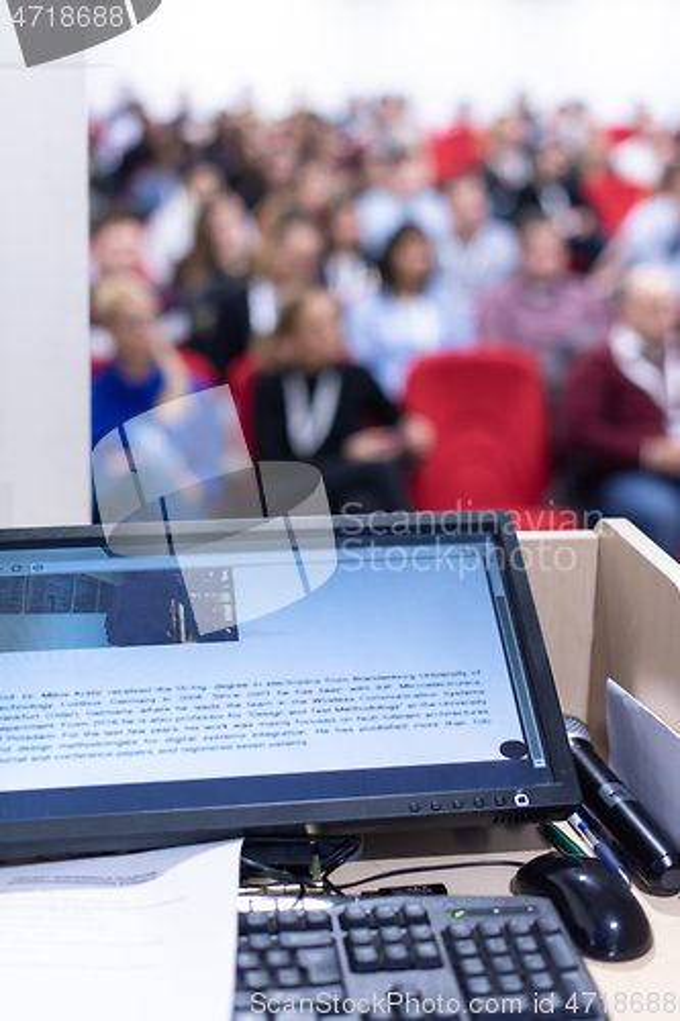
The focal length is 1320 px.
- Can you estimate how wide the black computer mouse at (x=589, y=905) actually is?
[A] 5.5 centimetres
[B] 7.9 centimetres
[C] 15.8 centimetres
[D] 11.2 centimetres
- A
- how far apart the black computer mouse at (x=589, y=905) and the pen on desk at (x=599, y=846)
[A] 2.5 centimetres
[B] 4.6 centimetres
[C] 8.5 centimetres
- C
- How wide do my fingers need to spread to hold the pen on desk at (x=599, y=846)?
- 1.1 centimetres
